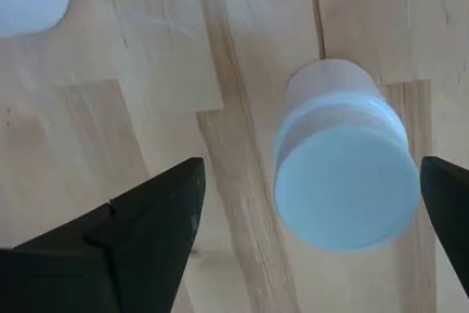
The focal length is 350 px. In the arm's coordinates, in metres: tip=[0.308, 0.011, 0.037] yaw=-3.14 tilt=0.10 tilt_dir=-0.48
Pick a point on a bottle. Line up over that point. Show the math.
Bottle: pixel (343, 167)
Spot straight below the gripper: (322, 175)
Error right in the picture ≈ 0.004 m
Error up in the picture ≈ 0.015 m
Picture right, in the arm's axes = (cos(yaw), sin(yaw)) = (cos(-3.14), sin(-3.14)) = (-1.000, -0.002)
Picture up, in the arm's axes = (-sin(yaw), cos(yaw)) = (0.002, -1.000)
Move = error right × picture right + error up × picture up = 0.004 × (-1.000, -0.002) + 0.015 × (0.002, -1.000) = (-0.004, -0.015) m
Target = tip + move = (0.308, 0.011) + (-0.004, -0.015) = (0.304, -0.004) m
Length of the move = √((-0.004)² + (-0.015)²) = 0.016 m
Lined up already (within 0.02 m)? 0.016 < 0.02, so yes
